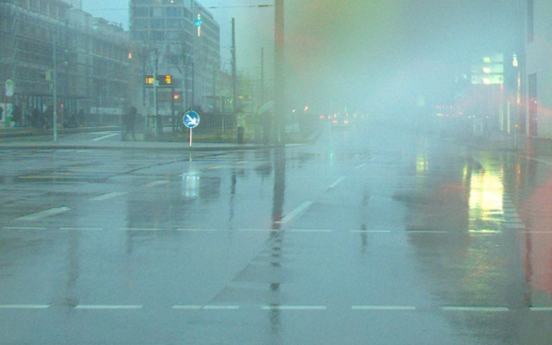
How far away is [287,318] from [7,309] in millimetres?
2121

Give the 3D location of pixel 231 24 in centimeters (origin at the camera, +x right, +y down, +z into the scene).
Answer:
(-169, -535, 3972)

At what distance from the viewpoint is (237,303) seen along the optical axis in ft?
26.6

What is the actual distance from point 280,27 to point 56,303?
38.0 meters

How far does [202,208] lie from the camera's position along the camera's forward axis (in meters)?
39.9

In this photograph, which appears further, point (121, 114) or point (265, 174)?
point (265, 174)

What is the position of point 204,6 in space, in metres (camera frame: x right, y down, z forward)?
(-2.68, -5.97, 39.56)

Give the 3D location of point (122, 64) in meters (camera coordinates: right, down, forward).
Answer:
(-5.67, -3.88, 39.61)

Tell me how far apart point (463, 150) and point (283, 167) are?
46.6ft

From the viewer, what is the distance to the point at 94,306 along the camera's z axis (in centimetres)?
819

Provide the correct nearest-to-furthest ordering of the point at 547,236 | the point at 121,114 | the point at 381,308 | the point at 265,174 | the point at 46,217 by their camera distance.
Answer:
the point at 381,308 < the point at 46,217 < the point at 121,114 < the point at 265,174 < the point at 547,236

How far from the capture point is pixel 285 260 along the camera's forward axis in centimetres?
1036

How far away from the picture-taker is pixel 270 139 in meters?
45.3

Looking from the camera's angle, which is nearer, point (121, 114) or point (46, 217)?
point (46, 217)

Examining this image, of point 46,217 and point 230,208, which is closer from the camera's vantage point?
point 46,217

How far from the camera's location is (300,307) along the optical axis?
8024 mm

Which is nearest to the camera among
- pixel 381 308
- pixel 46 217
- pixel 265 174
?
pixel 381 308

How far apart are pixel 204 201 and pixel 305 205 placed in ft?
80.3

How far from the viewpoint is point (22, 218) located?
1426 cm

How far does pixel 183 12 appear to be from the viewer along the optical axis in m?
39.6

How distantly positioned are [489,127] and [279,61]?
15529mm

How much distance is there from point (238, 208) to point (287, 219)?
84.7 feet

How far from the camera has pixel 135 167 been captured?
3973 centimetres
